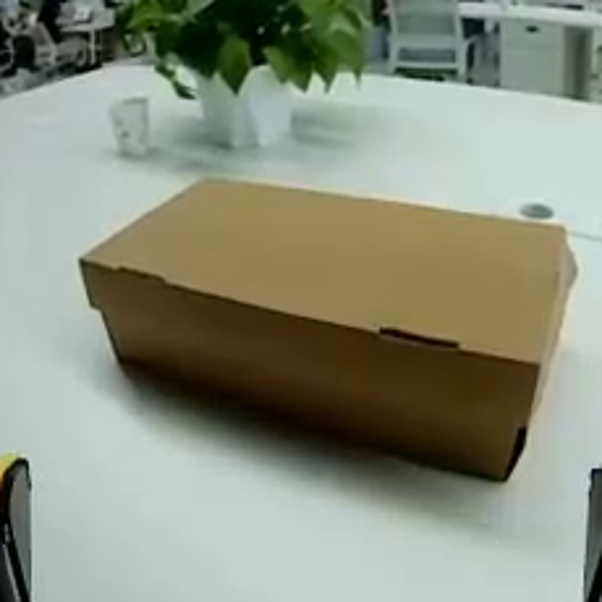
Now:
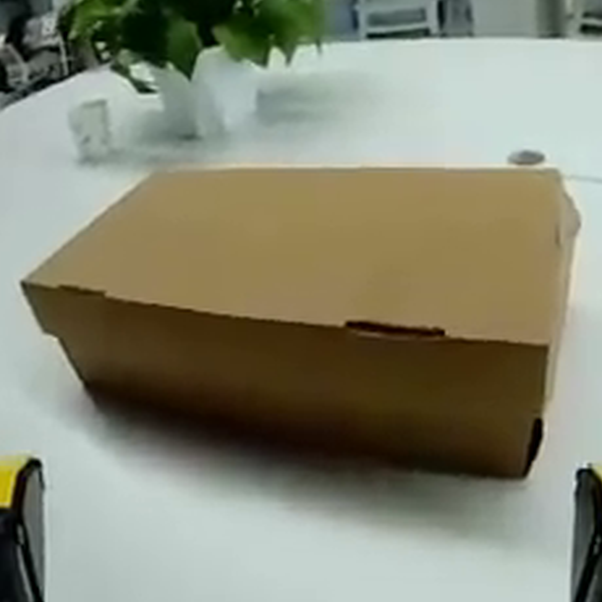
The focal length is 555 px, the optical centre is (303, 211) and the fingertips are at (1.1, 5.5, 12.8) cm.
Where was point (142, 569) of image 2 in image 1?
[167, 528]
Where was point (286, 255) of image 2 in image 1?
[325, 267]
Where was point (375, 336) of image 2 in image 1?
[399, 342]
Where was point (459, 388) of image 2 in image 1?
[462, 395]
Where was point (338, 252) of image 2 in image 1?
[370, 270]
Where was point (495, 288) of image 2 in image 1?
[496, 315]
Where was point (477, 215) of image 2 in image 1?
[486, 254]
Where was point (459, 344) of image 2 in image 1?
[469, 356]
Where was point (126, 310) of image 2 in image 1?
[179, 296]
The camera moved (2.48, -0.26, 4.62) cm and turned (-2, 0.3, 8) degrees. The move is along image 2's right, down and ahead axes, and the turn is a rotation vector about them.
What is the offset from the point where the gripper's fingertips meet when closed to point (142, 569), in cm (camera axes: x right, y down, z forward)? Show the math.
Same point in image 1: (167, 528)
Lens distortion: too large to triangulate
Estimated depth ≈ 21.9 cm
Right of the camera ≈ -7.8 cm
Down from the camera ≈ 17.2 cm
Offset = (right, down, depth) - fingertips = (-7.8, 17.2, 21.9) - (1.1, 5.5, 12.8) = (-8.9, 11.7, 9.1) cm
Between the fingers? no
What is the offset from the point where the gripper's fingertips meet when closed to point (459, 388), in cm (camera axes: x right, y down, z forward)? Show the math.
Same point in image 1: (462, 395)
Lens distortion: significant, but it mostly cancels in the depth
Without the rotation = (462, 395) rotated by (2, -0.3, -8) degrees = (480, 350)
Disparity in y = 350 - 388 = -38 px
Pixels from centre = 350 - 211 = 139 px
Depth = (focal length · move down - pixels from centre · move ahead) / disparity = (555 · (-0.26) - 139 · 4.62) / (-38) = (-144.3 - 642.18) / (-38) = -786.48 / (-38) = 20.7 cm
Right of the camera ≈ 6.2 cm
Down from the camera ≈ 7.0 cm
Offset = (right, down, depth) - fingertips = (6.2, 7.0, 20.7) - (1.1, 5.5, 12.8) = (5.1, 1.5, 7.9) cm
Between the fingers? no
